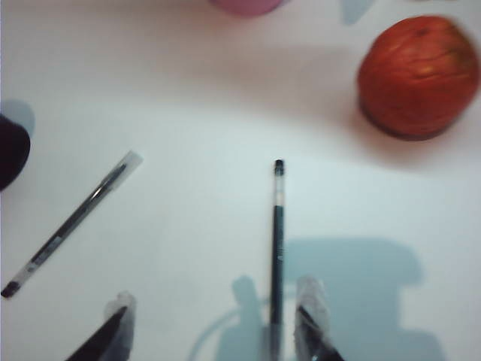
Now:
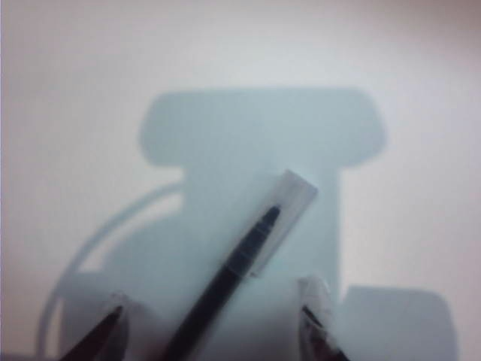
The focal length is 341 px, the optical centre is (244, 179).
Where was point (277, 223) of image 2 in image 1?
[126, 173]
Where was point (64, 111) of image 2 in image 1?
[59, 133]
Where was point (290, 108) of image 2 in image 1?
[141, 132]
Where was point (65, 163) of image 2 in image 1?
[54, 152]
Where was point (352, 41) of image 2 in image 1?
[169, 109]
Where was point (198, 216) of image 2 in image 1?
[98, 171]
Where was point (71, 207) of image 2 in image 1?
[52, 168]
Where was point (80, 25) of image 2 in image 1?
[74, 102]
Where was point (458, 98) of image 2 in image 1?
[200, 128]
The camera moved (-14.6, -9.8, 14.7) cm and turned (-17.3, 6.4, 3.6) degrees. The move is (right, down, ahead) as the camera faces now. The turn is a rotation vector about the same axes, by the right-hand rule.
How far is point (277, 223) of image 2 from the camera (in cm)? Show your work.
Match in image 1: (126, 173)
Lens distortion: small
Corrected for the turn = (126, 173) rotated by (17.3, -6.4, -3.6) degrees = (70, 73)
Parallax in x = 70 - 277 = -207 px
Pixels from centre = 70 - 244 = -174 px
Depth = (focal length · move right - pixels from centre · move ahead) / parallax = (341 · (-14.6) - (-174) · 14.7) / (-207) = (-4978.6 - (-2557.8)) / (-207) = -2420.8 / (-207) = 11.7 cm
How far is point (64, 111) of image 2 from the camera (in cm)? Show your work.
Match in image 1: (59, 133)
Lens distortion: small
Corrected for the turn = (59, 133) rotated by (17.3, -6.4, -3.6) degrees = (-21, 28)
Parallax in x = -21 - 64 = -85 px
Pixels from centre = -21 - 244 = -265 px
Depth = (focal length · move right - pixels from centre · move ahead) / parallax = (341 · (-14.6) - (-265) · 14.7) / (-85) = (-4978.6 - (-3895.5)) / (-85) = -1083.1 / (-85) = 12.7 cm
